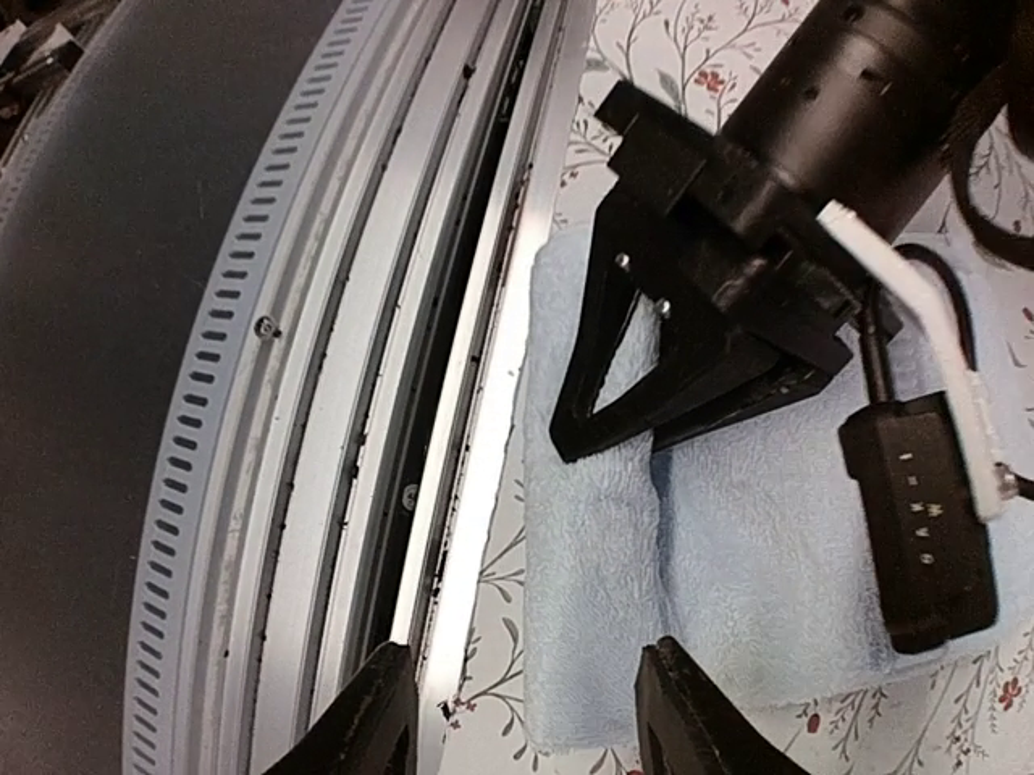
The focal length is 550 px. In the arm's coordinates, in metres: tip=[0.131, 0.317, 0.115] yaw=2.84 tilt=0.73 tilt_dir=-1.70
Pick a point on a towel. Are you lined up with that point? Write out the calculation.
Towel: at (722, 541)
Where the gripper would land if it went straight down: (559, 617)
Offset right in the picture: about 0.055 m
Offset up in the picture: about 0.019 m
Picture right, in the arm's axes = (cos(yaw), sin(yaw)) = (cos(2.84), sin(2.84)) = (-0.955, 0.297)
Picture up, in the arm's axes = (-sin(yaw), cos(yaw)) = (-0.297, -0.955)
Move = offset right * picture right + offset up * picture up = 0.055 * (-0.955, 0.297) + 0.019 * (-0.297, -0.955) = (-0.058, -0.002) m
Target = tip + move = (0.131, 0.317) + (-0.058, -0.002) = (0.073, 0.315) m
Length of the move = sqrt((-0.058)^2 + (-0.002)^2) = 0.058 m
Lined up (within 0.02 m)? 0.058 >= 0.02, so no
